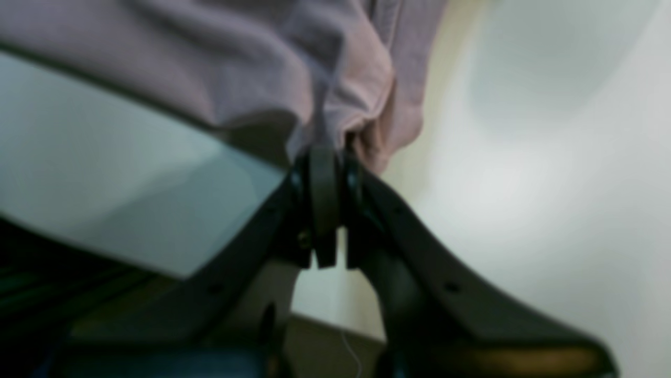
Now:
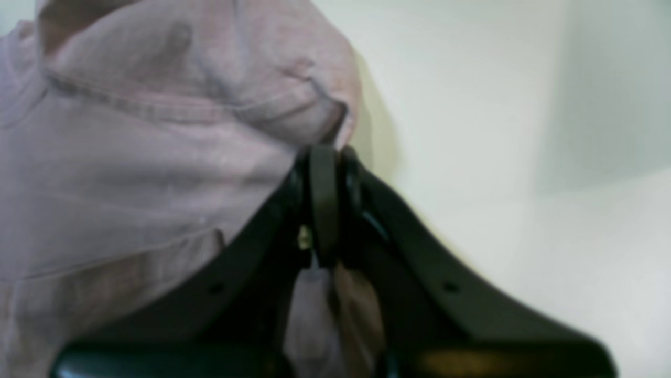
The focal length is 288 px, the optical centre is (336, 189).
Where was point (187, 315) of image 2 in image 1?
on the gripper
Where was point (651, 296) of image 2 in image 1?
out of view
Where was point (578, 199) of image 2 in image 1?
out of view
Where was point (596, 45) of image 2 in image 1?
out of view
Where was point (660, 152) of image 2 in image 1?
out of view
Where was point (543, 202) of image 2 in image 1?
out of view
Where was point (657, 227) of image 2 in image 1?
out of view
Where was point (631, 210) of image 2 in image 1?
out of view
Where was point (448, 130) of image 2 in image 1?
out of view
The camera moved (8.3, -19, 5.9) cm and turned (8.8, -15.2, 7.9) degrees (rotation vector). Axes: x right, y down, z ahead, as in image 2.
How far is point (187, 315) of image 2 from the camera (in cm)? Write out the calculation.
In image 1: it moves with the camera, so can't triangulate
Depth by eye ≈ 5.1 cm
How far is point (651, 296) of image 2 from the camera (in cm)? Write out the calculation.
In image 1: out of view, so can't triangulate
Depth by eye ≈ 9.2 cm
